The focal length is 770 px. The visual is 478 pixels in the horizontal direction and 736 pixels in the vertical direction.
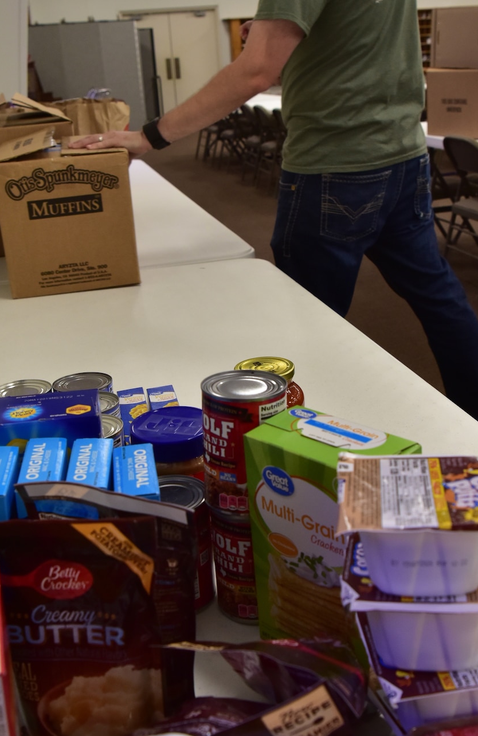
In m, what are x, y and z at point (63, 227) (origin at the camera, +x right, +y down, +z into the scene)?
(-0.37, -0.30, 1.62)

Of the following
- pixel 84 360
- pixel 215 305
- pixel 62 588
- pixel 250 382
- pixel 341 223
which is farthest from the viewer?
pixel 341 223

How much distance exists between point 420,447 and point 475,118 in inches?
147

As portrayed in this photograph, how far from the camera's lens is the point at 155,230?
2197mm

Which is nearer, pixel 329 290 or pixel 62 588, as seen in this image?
pixel 62 588

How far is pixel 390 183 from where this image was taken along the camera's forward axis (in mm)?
1829

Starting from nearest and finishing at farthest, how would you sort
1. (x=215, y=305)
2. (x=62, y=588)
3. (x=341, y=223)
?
(x=62, y=588) < (x=215, y=305) < (x=341, y=223)

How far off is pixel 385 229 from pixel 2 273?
95 cm

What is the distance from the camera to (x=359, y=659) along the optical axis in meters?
0.59

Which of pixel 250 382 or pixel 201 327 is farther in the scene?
pixel 201 327

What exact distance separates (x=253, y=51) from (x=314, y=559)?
1332 millimetres

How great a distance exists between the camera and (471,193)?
4.70m

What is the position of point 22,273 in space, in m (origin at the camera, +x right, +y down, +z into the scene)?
(-0.46, -0.20, 1.64)

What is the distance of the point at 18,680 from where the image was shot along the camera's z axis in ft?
1.88

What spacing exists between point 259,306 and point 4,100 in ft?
3.69

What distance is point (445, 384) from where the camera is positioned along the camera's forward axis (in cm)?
207

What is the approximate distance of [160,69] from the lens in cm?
1340

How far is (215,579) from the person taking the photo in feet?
2.43

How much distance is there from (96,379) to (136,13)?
1342cm

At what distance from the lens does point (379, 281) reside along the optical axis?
14.6 ft

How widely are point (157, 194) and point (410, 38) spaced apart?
3.80 ft

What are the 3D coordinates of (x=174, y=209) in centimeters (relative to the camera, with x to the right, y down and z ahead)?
(-21, -51, 247)

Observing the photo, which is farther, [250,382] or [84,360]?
[84,360]
